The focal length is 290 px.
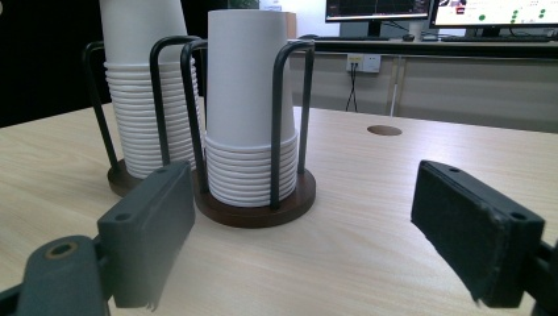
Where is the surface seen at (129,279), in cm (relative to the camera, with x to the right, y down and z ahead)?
(-3.5, 2.9, 6.7)

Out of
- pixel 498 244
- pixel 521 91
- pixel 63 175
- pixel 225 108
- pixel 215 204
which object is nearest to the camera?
pixel 498 244

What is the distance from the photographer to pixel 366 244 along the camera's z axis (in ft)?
0.66

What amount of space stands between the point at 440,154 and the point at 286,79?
0.787 ft

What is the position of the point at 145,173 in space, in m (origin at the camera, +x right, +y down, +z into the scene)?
(-0.121, 0.013, 0.260)

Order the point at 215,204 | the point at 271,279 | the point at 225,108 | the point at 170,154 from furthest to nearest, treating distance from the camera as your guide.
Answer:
the point at 170,154 > the point at 215,204 > the point at 225,108 > the point at 271,279

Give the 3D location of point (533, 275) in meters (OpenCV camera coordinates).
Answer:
(0.057, 0.026, 0.063)

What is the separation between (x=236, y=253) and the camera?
0.19 meters

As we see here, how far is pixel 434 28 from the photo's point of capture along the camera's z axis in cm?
160.5

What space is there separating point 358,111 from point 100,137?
144.0 cm

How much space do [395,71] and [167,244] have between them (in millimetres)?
1604

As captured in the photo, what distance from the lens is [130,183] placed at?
0.26m

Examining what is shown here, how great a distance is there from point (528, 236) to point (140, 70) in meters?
0.25

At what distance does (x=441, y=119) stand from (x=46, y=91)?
64.08 inches

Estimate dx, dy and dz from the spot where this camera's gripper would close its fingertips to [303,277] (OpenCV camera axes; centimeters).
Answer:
(0.6, 6.4, 6.1)

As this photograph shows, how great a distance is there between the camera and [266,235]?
20.9 cm

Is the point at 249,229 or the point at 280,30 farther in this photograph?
the point at 249,229

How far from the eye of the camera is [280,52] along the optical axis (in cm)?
17.7

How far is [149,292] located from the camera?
69 millimetres

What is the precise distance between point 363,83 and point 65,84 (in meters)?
1.33

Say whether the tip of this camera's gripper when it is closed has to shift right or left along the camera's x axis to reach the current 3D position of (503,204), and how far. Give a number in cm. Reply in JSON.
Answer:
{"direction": "right", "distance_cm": 4.5}

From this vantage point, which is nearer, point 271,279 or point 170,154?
point 271,279

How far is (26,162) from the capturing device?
12.85 inches

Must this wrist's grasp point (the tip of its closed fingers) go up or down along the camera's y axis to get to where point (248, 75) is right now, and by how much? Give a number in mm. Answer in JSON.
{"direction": "up", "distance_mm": 63}

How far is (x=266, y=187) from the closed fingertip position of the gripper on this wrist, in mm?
106

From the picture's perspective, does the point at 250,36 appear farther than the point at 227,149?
No

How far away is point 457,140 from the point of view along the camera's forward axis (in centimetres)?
38.5
